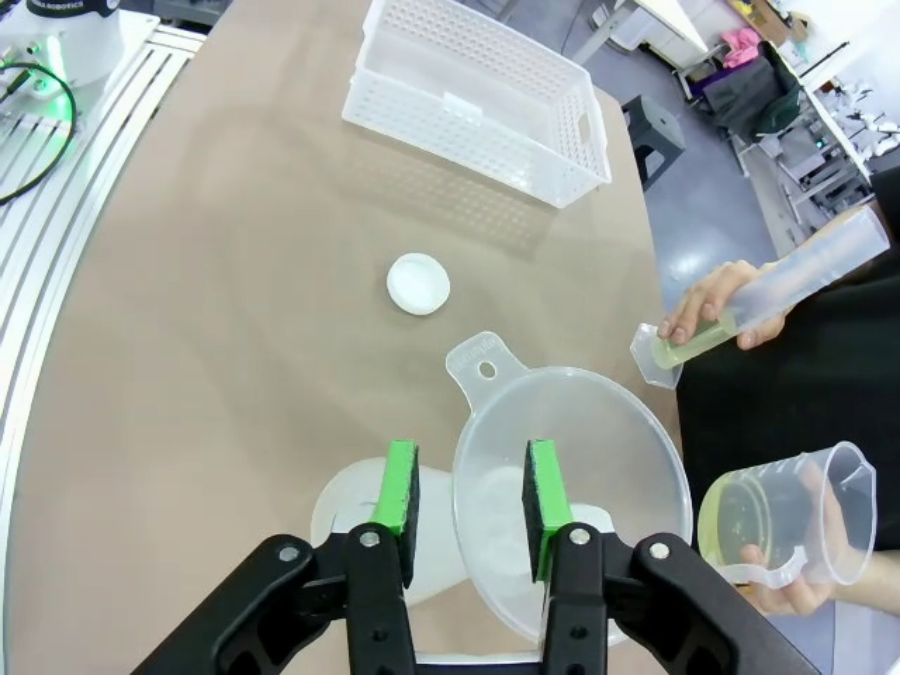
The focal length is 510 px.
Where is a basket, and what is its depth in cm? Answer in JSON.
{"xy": [447, 80], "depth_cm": 56.6}
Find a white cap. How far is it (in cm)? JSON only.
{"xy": [416, 277], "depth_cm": 42.6}
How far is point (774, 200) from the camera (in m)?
3.672
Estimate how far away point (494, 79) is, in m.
0.602
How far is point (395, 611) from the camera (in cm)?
8.2
